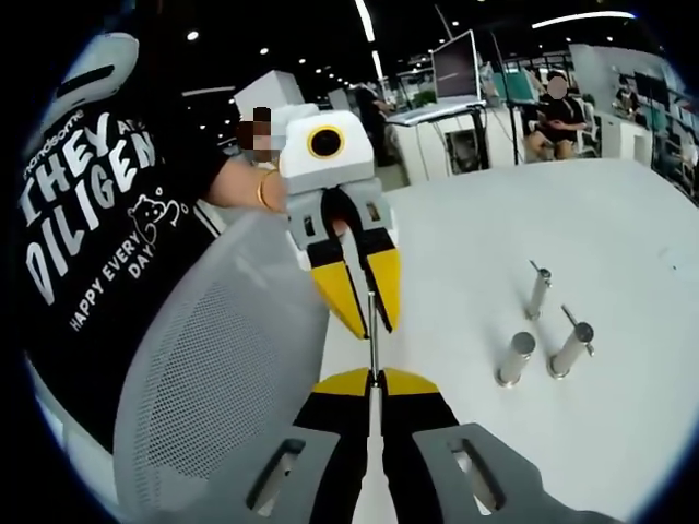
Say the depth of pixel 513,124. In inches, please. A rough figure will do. Somewhere near 49 inches.
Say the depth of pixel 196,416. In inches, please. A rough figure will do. Somewhere near 5 inches.
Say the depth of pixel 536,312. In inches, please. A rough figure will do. Somewhere near 7 inches.
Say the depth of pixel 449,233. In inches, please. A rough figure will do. Somewhere near 14 inches.
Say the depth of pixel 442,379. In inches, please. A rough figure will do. Somewhere near 8 inches.
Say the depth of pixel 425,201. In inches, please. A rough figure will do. Somewhere near 18 inches.
